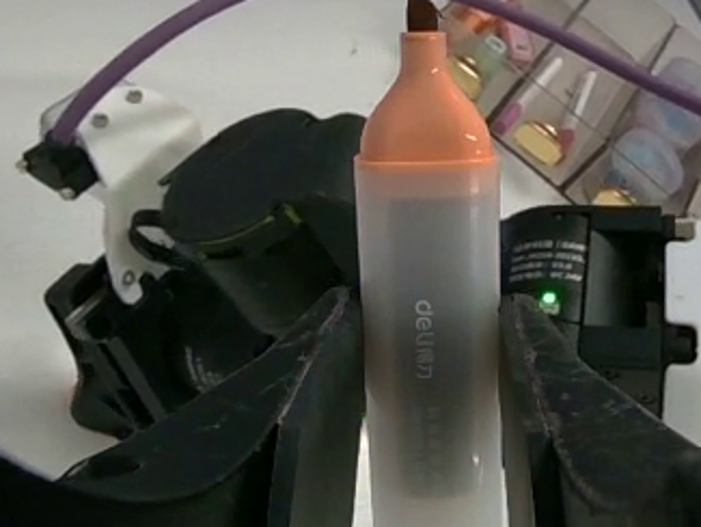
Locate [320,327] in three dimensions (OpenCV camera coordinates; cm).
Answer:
(-0.4, 0.9, 12.5)

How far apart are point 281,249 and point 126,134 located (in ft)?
0.34

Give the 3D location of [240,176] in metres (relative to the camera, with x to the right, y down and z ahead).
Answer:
(-0.032, -0.026, 0.254)

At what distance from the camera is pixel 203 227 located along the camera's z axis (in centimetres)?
24.6

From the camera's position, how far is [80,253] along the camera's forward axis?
0.48m

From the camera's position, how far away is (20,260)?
46.5cm

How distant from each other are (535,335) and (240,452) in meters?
0.05

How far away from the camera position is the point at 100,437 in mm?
435

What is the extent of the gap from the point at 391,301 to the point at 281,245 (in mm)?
107

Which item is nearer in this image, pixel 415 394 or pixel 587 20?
pixel 415 394

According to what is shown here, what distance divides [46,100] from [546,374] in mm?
477

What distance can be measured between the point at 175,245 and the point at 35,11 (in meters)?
0.36

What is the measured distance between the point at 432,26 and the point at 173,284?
223 millimetres

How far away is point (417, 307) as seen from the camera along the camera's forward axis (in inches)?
5.52

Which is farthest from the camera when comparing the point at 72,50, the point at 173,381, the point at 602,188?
the point at 602,188

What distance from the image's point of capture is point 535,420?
0.290 feet

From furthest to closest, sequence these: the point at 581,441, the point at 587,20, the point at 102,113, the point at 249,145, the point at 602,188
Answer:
the point at 587,20 → the point at 602,188 → the point at 102,113 → the point at 249,145 → the point at 581,441

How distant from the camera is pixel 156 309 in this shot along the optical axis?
0.34 metres

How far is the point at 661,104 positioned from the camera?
67.7cm

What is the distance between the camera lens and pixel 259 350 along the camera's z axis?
308 millimetres

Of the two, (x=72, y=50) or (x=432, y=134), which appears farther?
(x=72, y=50)

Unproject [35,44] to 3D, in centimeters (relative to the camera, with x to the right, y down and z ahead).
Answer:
(-19.0, -13.4, 53.6)
